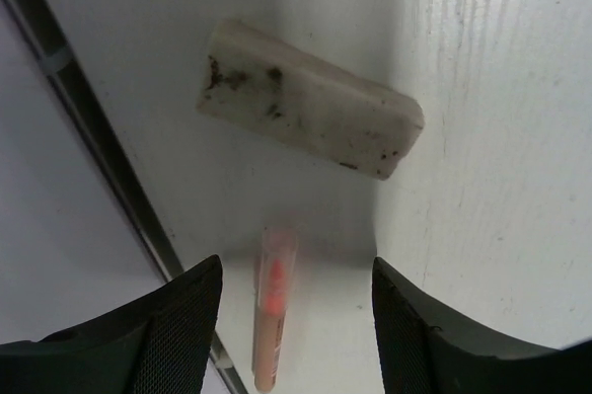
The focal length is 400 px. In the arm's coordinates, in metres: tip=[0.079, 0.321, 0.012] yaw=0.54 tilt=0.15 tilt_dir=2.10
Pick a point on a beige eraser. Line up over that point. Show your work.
Beige eraser: at (270, 88)
Spot straight below the gripper: (295, 264)
Error right in the picture ≈ -0.003 m
Error up in the picture ≈ 0.074 m
Picture right, in the arm's axes = (cos(yaw), sin(yaw)) = (cos(0.54), sin(0.54)) = (0.858, 0.514)
Picture up, in the arm's axes = (-sin(yaw), cos(yaw)) = (-0.514, 0.858)
Move = error right × picture right + error up × picture up = -0.003 × (0.858, 0.514) + 0.074 × (-0.514, 0.858) = (-0.041, 0.062) m
Goal = tip + move = (0.079, 0.321) + (-0.041, 0.062) = (0.038, 0.383) m
Distance to move = √((-0.041)² + 0.062²) = 0.074 m
Lined up to begin with (within 0.02 m)? 0.074 ≥ 0.02, so no
